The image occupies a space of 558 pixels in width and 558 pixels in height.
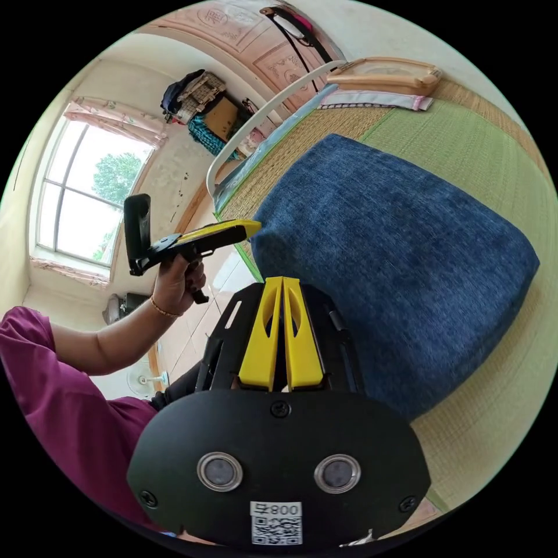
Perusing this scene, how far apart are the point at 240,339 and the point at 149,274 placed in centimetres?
380.2

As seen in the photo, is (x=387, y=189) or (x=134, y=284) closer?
(x=387, y=189)

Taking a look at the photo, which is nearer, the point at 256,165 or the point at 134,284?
the point at 256,165

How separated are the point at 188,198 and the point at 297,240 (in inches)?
119.79

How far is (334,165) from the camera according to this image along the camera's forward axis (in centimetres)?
21.6

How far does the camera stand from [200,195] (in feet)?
8.022

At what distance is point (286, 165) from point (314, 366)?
50.3 cm

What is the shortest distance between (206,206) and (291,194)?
2.680 meters

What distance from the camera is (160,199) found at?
2.088 meters

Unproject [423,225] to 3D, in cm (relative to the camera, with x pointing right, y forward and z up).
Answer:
(17.3, 14.6, 7.1)

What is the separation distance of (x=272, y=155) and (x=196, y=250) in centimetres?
45.7

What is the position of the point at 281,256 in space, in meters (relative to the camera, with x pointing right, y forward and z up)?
(-0.001, 0.259, 0.044)

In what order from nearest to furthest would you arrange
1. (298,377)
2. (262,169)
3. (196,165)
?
(298,377)
(262,169)
(196,165)

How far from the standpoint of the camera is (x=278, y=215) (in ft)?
0.890

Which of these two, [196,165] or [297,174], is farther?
[196,165]

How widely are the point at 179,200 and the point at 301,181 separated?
3011mm

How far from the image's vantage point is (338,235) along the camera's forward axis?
209 mm

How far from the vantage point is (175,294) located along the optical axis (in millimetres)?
231

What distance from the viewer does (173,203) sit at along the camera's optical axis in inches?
89.56

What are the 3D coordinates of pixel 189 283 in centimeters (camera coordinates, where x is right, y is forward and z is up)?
(-15.7, 25.4, 0.0)

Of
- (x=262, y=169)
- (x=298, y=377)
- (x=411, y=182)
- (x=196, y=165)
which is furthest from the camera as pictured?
(x=196, y=165)

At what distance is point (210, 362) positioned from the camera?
6.5cm

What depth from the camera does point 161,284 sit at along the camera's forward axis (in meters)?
0.220
